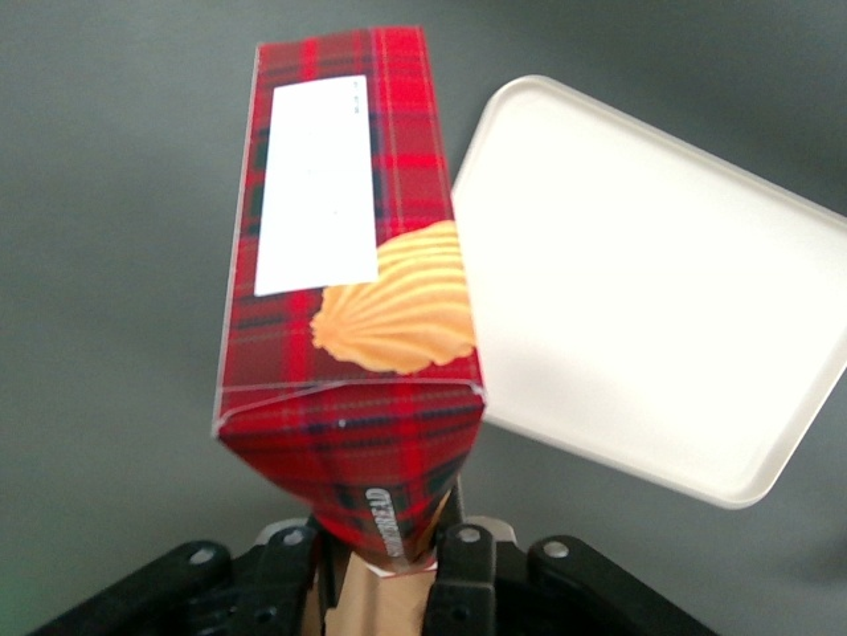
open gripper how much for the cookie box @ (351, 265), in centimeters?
3.7 centimeters

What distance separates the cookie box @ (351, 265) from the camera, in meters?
0.078 meters

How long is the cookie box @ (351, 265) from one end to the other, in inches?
4.0 inches

